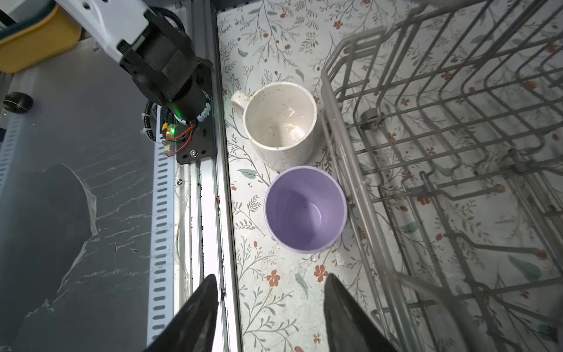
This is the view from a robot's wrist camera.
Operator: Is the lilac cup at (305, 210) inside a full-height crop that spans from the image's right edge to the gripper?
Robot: Yes
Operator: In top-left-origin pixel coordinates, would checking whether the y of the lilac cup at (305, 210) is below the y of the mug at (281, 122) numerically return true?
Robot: No
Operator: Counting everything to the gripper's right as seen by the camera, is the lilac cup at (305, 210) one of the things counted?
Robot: Yes
